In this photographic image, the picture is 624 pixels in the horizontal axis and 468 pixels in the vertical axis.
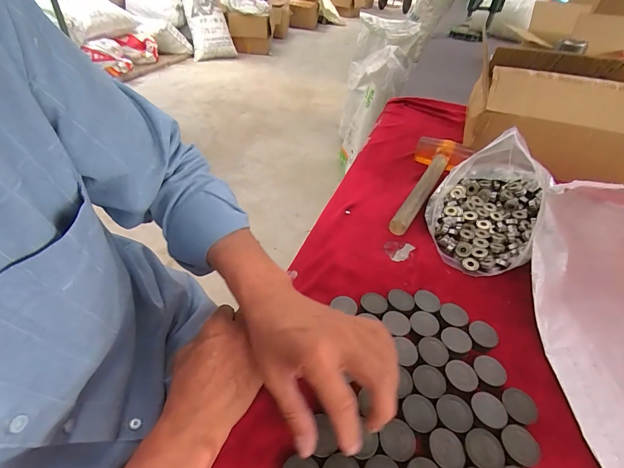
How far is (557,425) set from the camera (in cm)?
31.2

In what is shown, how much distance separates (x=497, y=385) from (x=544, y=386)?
56 mm

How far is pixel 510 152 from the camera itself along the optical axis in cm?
49.0

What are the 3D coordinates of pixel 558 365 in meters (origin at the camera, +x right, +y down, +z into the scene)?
(0.274, 0.146, 0.356)

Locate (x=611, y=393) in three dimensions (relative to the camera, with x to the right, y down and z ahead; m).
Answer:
(0.314, 0.168, 0.336)

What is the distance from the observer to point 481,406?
0.310 m

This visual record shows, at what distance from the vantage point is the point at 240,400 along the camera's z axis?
0.293 m

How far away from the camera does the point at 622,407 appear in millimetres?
327

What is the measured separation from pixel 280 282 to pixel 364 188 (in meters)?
0.344

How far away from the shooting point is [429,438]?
0.291 meters

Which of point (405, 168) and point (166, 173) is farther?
point (405, 168)

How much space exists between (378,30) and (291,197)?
108.1 centimetres

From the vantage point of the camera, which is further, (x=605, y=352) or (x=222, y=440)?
(x=605, y=352)

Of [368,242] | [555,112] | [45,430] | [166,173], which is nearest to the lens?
[45,430]

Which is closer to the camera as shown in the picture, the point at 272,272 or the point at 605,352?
the point at 272,272

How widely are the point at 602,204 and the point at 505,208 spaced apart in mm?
121

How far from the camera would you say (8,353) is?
213mm

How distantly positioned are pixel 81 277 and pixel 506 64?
2.724ft

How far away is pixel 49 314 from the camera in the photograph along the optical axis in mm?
227

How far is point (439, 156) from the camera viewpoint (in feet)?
2.038

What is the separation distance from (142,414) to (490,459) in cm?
34.8

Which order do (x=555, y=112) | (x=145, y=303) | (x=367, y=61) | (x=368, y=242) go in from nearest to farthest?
(x=145, y=303) → (x=368, y=242) → (x=555, y=112) → (x=367, y=61)

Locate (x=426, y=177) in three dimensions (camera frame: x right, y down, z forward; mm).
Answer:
(207, -101, 577)
